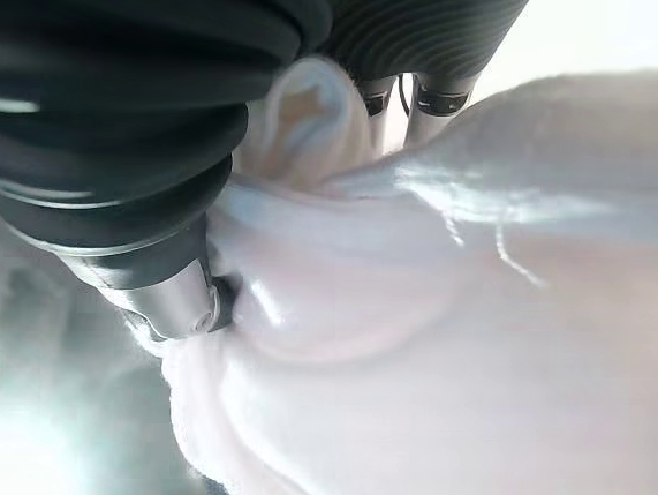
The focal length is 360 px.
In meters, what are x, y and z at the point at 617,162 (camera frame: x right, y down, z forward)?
(0.080, -0.024, 0.105)

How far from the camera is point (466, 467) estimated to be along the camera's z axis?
106 millimetres

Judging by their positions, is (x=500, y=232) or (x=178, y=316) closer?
(x=178, y=316)

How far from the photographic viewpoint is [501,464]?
107 mm

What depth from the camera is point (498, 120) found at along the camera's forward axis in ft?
0.337

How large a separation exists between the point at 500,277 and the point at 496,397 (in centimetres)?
3.6

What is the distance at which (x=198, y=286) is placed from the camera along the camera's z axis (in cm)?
7.7

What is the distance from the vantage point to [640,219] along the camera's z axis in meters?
0.110

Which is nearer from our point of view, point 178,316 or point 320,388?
point 178,316

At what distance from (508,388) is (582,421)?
0.023 m

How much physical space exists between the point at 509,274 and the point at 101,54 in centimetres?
11.5

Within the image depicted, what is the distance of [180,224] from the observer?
0.058m

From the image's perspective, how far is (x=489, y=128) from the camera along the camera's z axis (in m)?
0.103

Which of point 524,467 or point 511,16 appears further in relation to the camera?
point 524,467

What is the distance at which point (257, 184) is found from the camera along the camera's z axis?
3.21 inches

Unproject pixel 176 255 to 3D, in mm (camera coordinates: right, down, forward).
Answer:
(-29, 2, 69)

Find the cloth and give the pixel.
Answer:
(484, 343)
